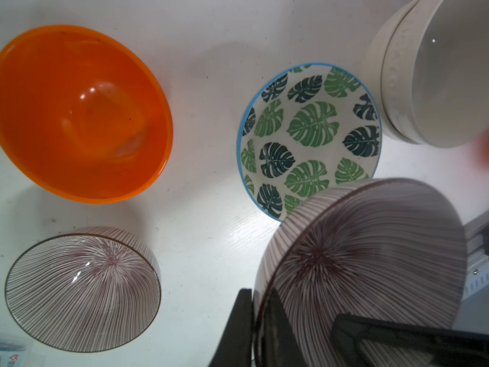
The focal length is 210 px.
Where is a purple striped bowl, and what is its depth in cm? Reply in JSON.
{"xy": [84, 280], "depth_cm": 20.8}
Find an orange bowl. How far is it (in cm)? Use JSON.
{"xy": [80, 113], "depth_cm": 17.7}
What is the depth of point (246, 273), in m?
0.267
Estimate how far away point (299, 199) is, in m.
0.204
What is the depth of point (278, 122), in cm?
20.2
